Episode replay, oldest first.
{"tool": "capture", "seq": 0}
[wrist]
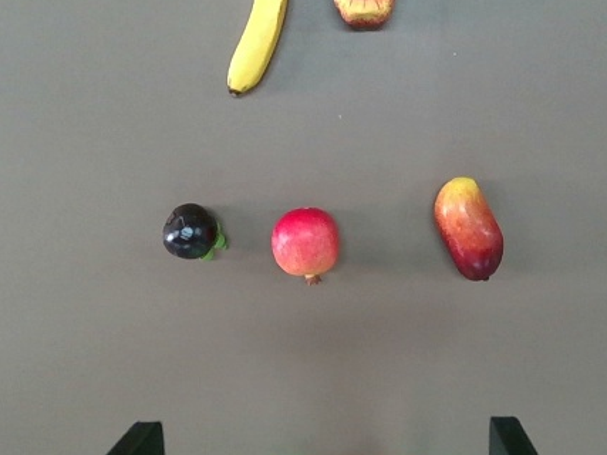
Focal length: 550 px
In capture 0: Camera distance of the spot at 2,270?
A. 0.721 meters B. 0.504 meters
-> A
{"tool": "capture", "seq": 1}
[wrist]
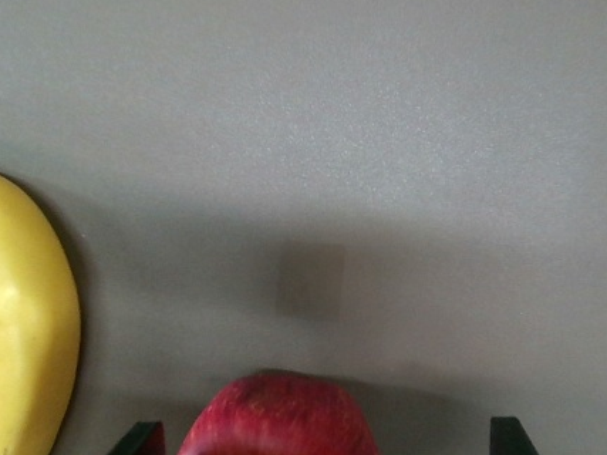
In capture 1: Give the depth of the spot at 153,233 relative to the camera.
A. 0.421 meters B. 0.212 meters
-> B
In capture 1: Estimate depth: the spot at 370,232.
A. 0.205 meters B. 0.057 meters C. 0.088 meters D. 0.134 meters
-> A
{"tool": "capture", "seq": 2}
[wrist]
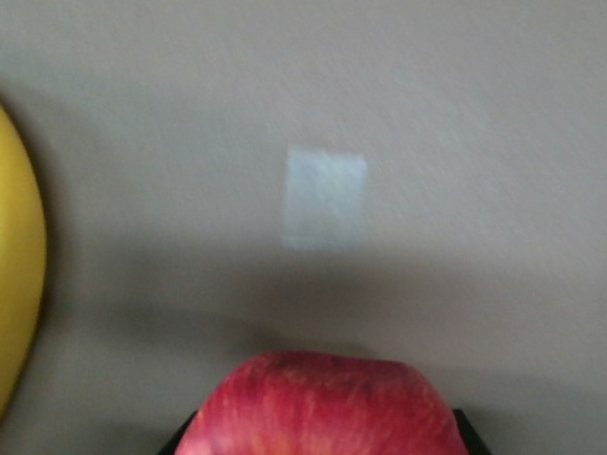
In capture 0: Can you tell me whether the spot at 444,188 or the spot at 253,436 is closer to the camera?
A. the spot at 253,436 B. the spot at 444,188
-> B
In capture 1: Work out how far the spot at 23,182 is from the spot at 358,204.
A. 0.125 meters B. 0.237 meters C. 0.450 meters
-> A
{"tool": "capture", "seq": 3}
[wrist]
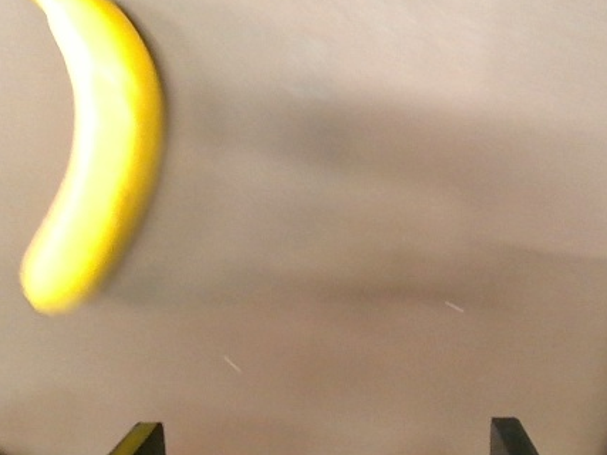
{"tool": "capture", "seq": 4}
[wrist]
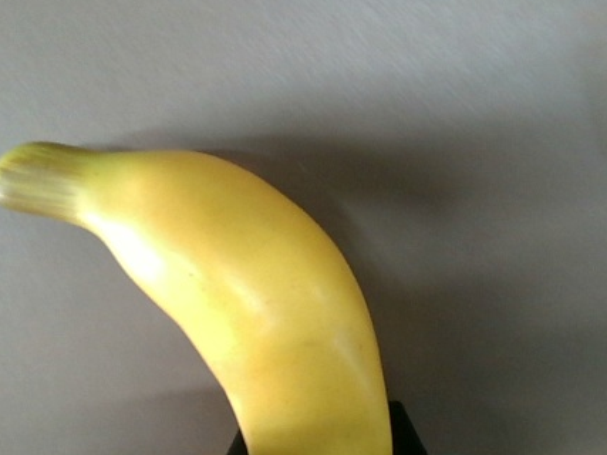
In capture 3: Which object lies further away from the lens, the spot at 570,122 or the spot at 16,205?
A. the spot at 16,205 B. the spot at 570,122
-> A
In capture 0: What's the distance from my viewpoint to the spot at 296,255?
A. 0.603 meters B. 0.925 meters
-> A
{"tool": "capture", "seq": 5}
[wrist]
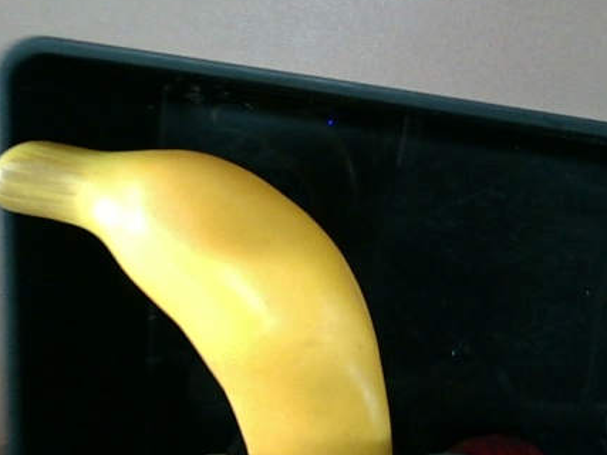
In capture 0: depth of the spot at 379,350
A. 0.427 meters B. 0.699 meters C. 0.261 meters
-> B
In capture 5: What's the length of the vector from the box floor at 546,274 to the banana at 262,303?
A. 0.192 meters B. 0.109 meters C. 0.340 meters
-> A
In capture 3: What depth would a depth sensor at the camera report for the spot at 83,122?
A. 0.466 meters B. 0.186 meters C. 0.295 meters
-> C
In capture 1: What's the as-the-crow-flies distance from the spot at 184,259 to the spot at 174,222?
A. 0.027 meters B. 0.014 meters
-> B
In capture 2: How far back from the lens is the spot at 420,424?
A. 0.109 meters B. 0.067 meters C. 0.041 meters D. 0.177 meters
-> A
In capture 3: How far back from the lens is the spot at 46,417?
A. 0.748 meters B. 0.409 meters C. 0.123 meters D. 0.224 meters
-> B
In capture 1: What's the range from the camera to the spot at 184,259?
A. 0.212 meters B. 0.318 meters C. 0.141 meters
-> A
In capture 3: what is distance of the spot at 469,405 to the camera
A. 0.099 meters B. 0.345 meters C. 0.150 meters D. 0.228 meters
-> B
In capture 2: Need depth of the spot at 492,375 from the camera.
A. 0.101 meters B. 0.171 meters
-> B
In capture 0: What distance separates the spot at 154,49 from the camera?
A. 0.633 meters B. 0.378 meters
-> A
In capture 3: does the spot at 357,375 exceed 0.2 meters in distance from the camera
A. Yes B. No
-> A
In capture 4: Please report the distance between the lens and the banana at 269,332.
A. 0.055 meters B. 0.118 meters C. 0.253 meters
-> B
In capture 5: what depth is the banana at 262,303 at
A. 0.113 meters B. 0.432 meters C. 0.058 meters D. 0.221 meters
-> A
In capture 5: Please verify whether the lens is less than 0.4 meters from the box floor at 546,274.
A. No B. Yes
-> B
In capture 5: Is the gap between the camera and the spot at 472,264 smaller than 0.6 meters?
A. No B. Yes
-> B
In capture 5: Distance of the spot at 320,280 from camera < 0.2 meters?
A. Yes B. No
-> A
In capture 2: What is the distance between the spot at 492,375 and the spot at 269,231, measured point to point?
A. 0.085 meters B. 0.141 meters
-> A
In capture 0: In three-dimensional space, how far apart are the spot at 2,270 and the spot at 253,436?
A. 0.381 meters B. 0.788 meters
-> A
